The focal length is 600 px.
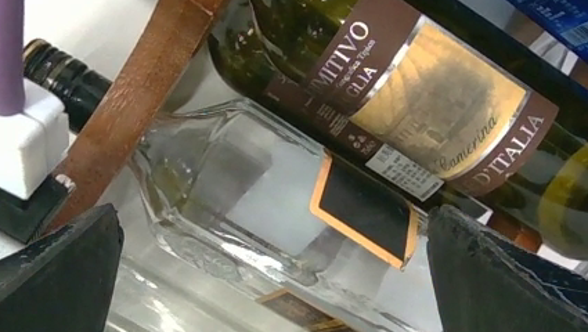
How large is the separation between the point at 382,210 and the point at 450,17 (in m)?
0.091

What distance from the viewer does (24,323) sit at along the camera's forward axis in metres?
0.093

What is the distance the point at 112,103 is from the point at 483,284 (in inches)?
4.57

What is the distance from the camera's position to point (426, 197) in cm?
29.8

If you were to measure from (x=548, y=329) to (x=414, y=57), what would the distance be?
0.187 m

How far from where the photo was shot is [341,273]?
0.256 metres

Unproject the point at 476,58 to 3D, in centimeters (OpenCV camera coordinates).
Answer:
(8.0, -4.7, 26.2)

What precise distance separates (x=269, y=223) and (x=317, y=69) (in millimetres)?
73

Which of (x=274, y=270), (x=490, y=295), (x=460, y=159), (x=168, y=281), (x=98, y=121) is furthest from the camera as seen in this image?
(x=168, y=281)

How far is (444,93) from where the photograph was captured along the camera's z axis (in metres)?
0.261

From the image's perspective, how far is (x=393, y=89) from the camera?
10.30 inches

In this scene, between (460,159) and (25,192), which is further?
(460,159)

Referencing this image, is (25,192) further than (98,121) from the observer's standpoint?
No

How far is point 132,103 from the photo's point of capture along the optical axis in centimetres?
17.5

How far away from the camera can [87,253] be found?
0.403ft

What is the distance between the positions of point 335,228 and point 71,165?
0.401ft

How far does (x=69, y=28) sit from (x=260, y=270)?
0.238 meters

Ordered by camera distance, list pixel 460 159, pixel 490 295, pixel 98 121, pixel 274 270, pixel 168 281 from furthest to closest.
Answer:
1. pixel 168 281
2. pixel 460 159
3. pixel 274 270
4. pixel 98 121
5. pixel 490 295

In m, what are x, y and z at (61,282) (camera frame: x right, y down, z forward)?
(-0.042, 0.021, 0.108)

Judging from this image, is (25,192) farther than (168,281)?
No

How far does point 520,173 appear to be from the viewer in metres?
0.278

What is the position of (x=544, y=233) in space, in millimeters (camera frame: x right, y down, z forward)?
(125, 33, 303)

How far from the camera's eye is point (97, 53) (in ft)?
1.305
